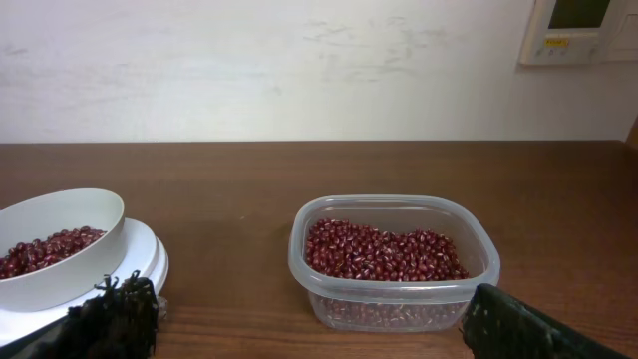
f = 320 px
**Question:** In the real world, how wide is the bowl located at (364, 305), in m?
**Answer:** Roughly 0.156 m

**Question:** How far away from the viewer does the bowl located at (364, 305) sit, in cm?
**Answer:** Roughly 24.2 cm

